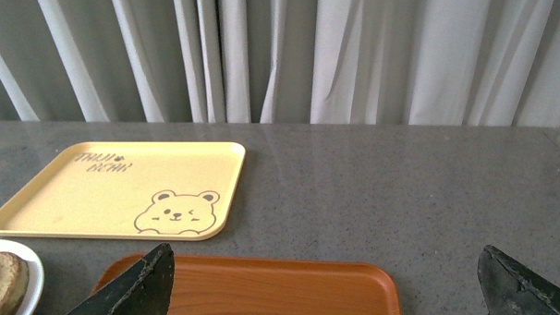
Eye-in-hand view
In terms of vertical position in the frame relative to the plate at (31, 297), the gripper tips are further up.
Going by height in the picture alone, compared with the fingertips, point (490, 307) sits lower.
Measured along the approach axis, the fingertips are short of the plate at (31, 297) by 16 cm.
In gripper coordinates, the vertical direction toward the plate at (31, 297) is down.
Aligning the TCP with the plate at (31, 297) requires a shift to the left.
